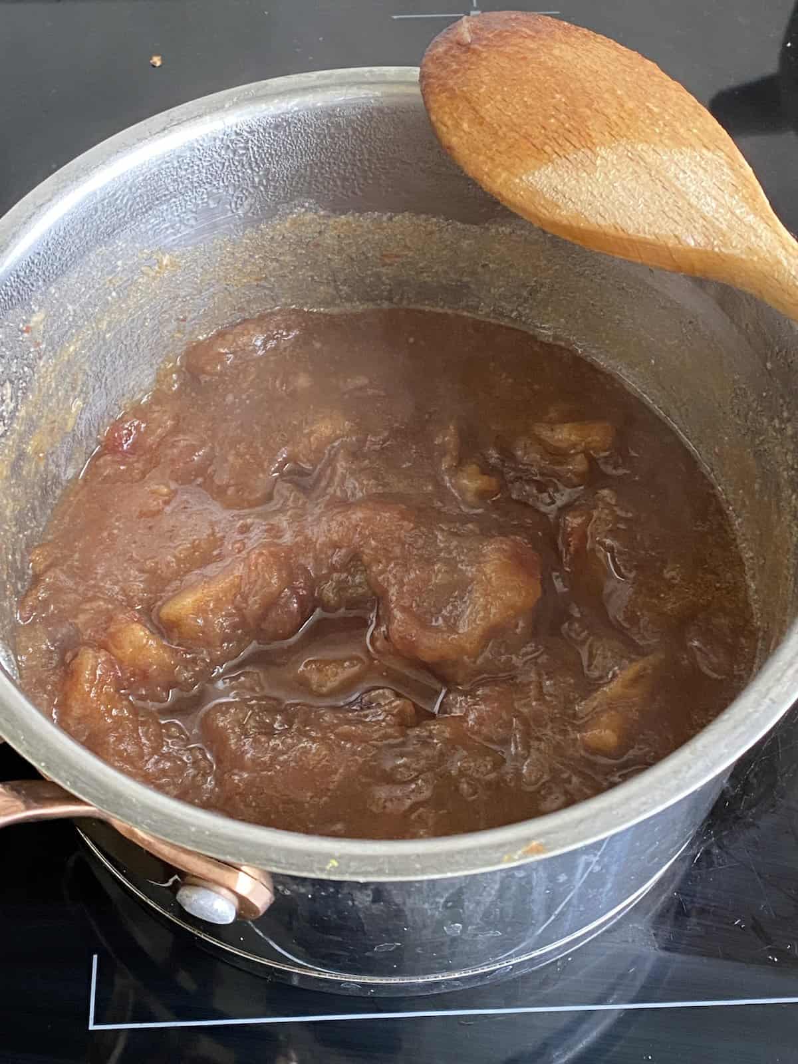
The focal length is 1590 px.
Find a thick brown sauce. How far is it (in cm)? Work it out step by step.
Pixel: (384, 581)
Opposite edges: (33, 581), (741, 576)
Span in the image = √((741 - 33)² + (581 - 576)²) = 708 px
Physical span ≈ 15.0 cm
Depth = focal length × physical span / span in the image = 1590 × 15.0 / 708 = 33.7 cm
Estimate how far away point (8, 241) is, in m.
0.32
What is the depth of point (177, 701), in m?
0.33
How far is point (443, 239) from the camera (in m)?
0.38
